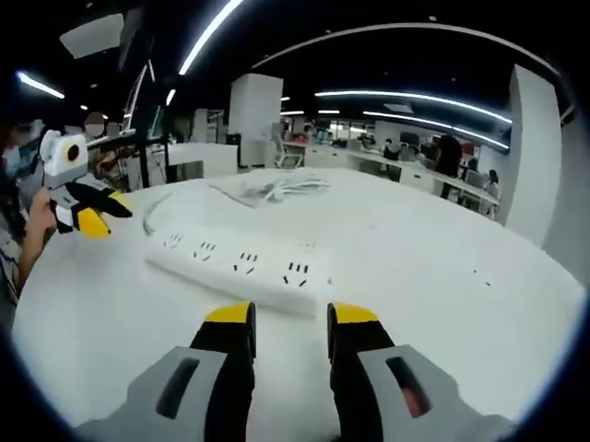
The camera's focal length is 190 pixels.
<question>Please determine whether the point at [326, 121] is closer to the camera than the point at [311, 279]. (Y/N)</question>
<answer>N</answer>
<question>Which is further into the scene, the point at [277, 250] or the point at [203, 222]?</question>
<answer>the point at [203, 222]</answer>
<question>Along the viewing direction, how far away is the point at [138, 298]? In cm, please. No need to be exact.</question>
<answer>13 cm</answer>
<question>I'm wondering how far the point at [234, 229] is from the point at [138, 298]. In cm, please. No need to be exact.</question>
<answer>17 cm</answer>
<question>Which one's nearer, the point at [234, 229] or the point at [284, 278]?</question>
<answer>the point at [284, 278]</answer>
